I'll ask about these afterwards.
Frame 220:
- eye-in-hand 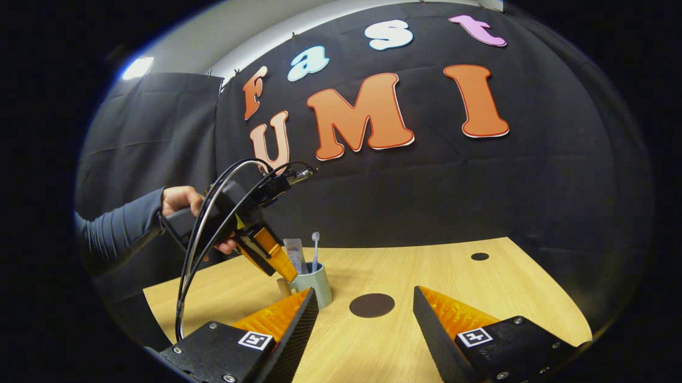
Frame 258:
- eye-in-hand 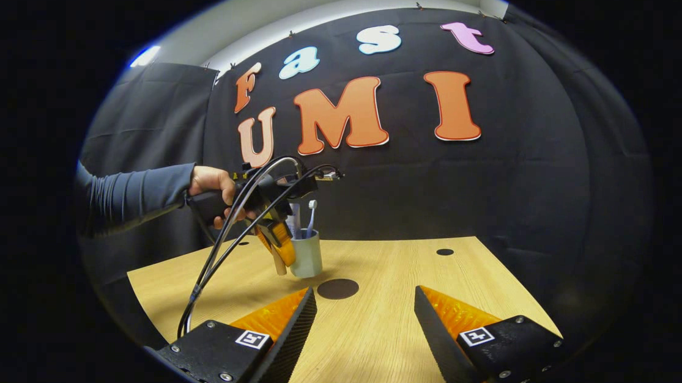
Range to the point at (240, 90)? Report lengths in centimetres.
86.9 cm
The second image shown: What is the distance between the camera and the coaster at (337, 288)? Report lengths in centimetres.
37.5 cm
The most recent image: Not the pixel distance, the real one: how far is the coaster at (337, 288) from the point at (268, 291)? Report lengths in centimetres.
15.9 cm
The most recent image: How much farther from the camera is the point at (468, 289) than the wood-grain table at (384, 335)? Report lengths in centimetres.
7.0 cm
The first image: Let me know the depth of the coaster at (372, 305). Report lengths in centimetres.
32.1 cm
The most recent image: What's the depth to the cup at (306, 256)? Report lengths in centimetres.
37.5 cm
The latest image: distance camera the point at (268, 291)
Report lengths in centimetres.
36.7 cm
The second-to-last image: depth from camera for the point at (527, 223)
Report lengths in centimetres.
41.3 cm
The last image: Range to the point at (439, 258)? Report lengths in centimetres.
45.6 cm
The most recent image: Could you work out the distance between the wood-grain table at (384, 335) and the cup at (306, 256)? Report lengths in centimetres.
23.0 cm
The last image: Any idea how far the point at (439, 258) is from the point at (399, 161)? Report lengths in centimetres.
37.1 cm
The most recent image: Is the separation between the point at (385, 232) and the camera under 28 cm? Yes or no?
no
